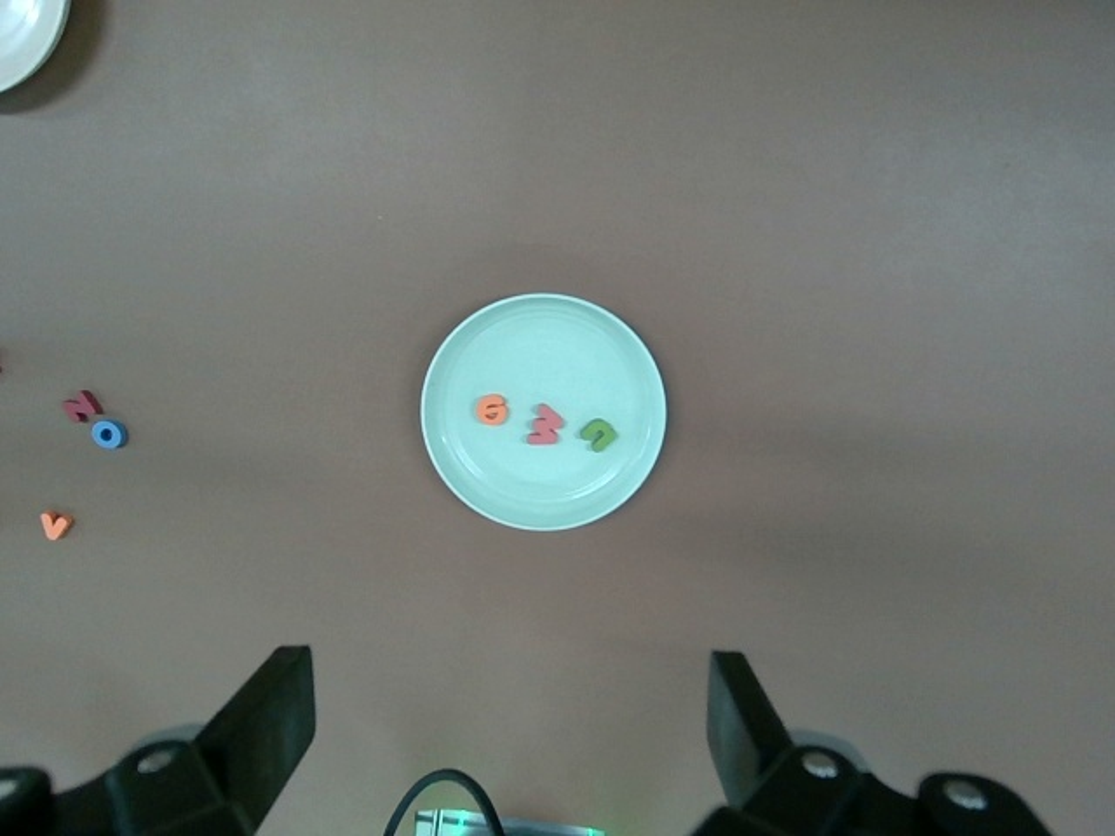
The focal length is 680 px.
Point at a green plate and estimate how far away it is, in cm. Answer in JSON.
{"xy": [523, 485], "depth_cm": 58.5}
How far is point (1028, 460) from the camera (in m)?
0.574
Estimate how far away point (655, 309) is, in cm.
54.8
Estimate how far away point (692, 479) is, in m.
0.585
